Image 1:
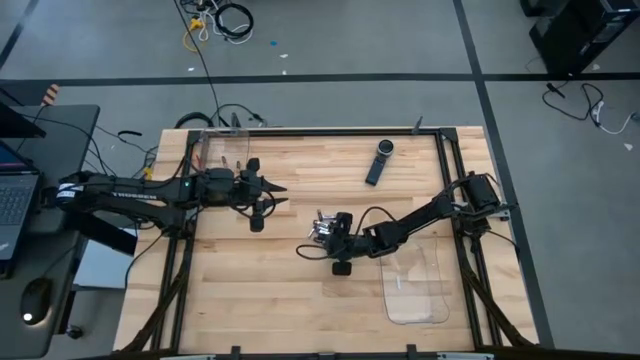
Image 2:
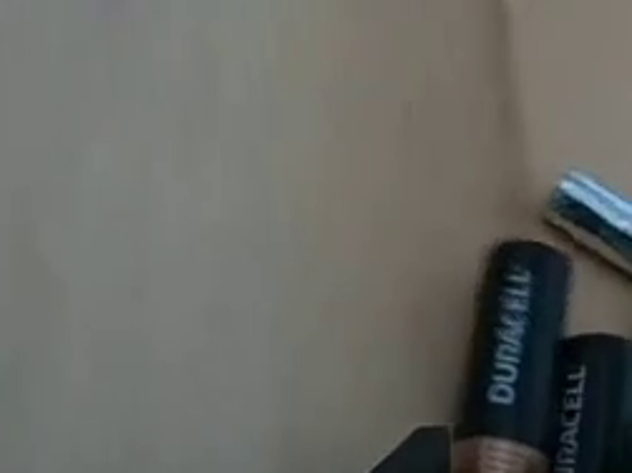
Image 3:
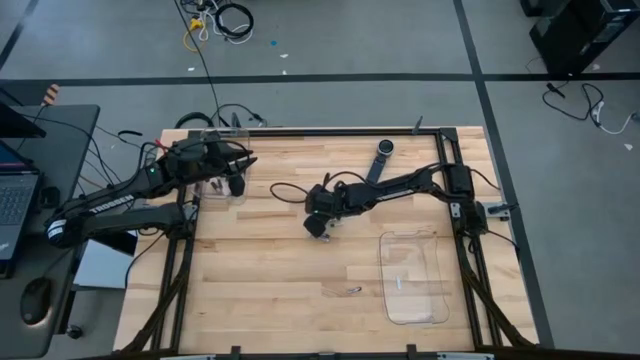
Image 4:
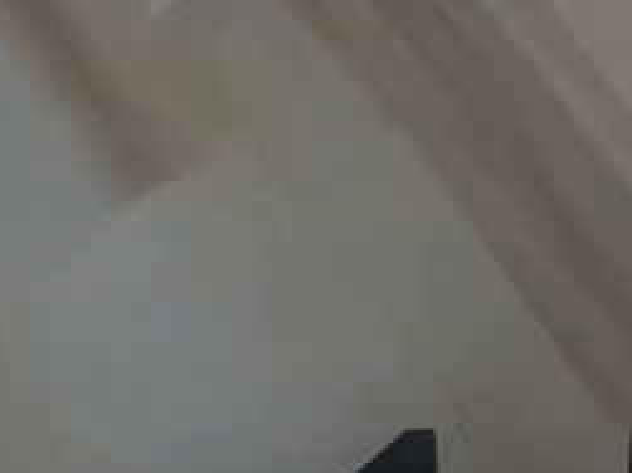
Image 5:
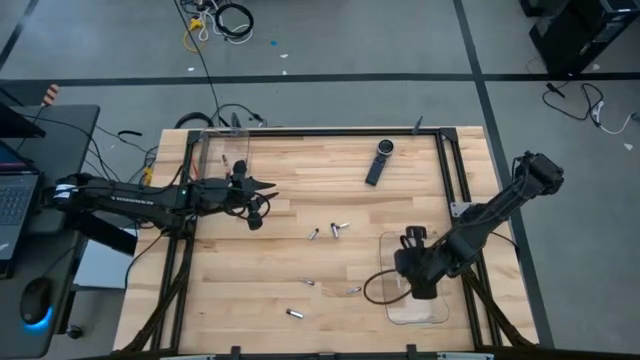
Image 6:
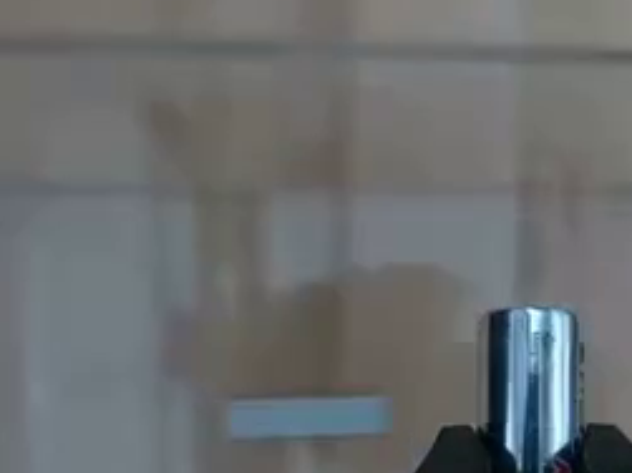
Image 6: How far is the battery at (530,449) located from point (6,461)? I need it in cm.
15.7 cm
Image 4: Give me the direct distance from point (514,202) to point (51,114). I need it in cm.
7.9 cm
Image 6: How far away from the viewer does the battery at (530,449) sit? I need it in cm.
8.9 cm
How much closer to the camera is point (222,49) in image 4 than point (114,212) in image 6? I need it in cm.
6.2 cm
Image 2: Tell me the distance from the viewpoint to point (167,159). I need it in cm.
13.5 cm
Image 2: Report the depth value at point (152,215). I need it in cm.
13.0 cm
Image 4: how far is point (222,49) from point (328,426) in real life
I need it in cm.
6.7 cm
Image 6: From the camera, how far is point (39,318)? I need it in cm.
20.9 cm
